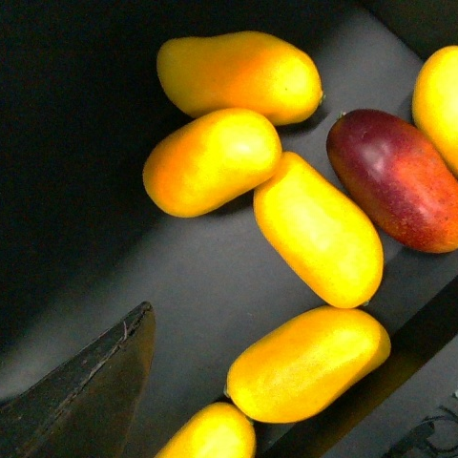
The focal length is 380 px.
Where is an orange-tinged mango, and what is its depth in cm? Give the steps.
Pixel: (213, 160)
Edge pixels: (190, 122), (232, 199)
Size in the image = sqrt((232 - 190)**2 + (199 - 122)**2) = 88 px
Physical size ~ 5.6 cm
Depth = focal length * physical size / size in the image = 380 * 5.6 / 88 = 24.2 cm
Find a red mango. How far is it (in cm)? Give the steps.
Pixel: (401, 179)
Edge pixels: (349, 112), (450, 251)
Size in the image = sqrt((450 - 349)**2 + (251 - 112)**2) = 172 px
Physical size ~ 11.1 cm
Depth = focal length * physical size / size in the image = 380 * 11.1 / 172 = 24.5 cm
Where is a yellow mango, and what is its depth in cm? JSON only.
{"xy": [308, 375], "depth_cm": 24.4}
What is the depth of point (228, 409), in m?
0.267
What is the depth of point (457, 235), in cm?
23.7
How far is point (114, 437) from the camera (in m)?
0.081
